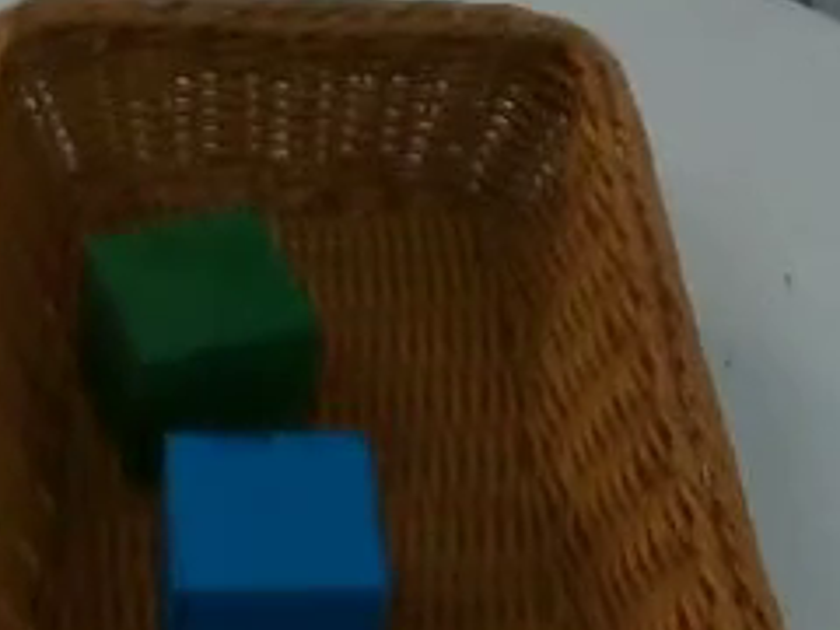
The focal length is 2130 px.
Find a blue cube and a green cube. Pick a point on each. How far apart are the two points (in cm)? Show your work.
Blue cube: at (278, 572), depth ≈ 49.4 cm
Green cube: at (201, 330), depth ≈ 54.6 cm
Gap across the image ≈ 6.1 cm
Depth gap = 54.6 − 49.4 = 5.2 cm
Total distance = √(gap across the image² + depth gap²) = √(6.1² + 5.2²) = 8.0 cm
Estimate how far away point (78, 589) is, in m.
0.553
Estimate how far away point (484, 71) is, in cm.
64.0
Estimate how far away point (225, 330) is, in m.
0.546
